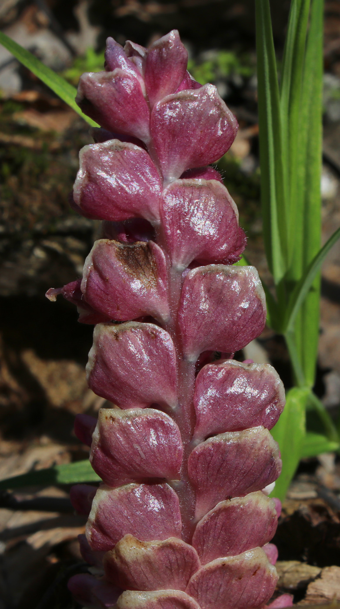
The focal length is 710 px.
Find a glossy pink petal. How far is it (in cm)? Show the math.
Location: (132, 514)
Edges: (86, 524), (178, 506)
Span in the image = sqrt((178 - 86)**2 + (524 - 506)**2) = 94 px
Real span ~ 1.2 cm
Depth = focal length * real span / span in the image = 710 * 1.2 / 94 = 9.1 cm
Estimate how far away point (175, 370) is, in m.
0.091
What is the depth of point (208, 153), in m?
0.092
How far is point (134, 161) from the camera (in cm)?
8.9
